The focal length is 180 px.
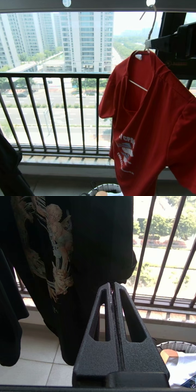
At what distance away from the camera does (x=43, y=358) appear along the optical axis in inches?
50.27

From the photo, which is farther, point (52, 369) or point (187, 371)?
point (52, 369)

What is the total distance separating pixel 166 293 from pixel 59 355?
2.905 ft

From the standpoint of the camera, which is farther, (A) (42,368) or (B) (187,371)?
(A) (42,368)

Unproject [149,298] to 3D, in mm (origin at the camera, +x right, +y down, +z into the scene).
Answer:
(353, 32, 1236)

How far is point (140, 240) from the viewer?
101.6 cm

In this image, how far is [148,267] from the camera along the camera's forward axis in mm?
1110

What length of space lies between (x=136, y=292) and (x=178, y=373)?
22.82 inches

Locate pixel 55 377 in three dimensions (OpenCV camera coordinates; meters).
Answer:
(-0.293, 0.564, 1.180)

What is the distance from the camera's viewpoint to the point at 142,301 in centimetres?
122.8

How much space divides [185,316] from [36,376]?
1091mm

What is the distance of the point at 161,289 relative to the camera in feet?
3.919

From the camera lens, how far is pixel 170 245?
994 mm

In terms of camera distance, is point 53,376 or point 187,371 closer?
point 187,371

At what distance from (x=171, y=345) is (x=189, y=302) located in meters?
0.412

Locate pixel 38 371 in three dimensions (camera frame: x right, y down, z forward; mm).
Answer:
(-416, 539, 1209)

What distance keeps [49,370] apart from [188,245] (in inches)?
46.78

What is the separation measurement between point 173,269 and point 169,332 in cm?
46.2

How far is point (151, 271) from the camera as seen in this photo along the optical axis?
1126 millimetres

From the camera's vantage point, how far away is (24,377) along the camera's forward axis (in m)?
1.173

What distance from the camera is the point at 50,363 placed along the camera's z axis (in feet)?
4.111
